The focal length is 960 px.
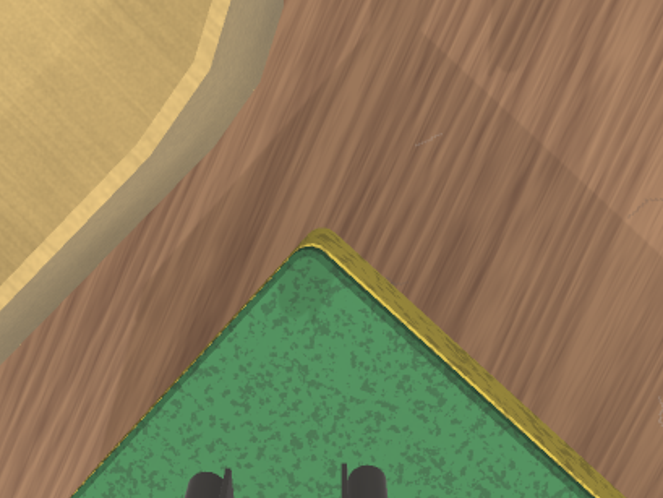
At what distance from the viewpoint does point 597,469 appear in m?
0.183

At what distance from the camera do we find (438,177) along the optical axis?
0.178 meters

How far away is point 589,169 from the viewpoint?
0.576 feet

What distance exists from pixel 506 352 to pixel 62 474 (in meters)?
0.091

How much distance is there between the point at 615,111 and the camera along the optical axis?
174 mm

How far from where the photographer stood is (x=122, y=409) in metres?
0.188

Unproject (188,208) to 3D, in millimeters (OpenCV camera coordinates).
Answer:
(-27, -8, 182)

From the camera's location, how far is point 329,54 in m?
0.176

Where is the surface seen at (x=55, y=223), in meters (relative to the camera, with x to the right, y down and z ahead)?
(-0.052, -0.005, 0.181)

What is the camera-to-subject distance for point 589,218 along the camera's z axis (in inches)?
6.97

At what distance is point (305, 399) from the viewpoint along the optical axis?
5.98 inches

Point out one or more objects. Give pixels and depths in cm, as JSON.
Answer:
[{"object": "sponge", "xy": [448, 461], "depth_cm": 15.2}]
